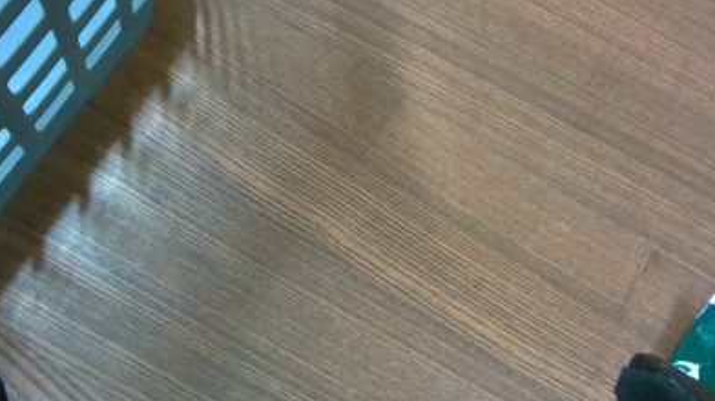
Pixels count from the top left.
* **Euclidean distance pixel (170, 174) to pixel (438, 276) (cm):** 15.1
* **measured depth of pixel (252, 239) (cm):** 30.3
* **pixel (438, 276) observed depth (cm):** 31.7
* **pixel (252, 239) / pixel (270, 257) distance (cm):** 1.3
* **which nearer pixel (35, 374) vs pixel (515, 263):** pixel (35, 374)
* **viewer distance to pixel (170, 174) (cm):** 30.4
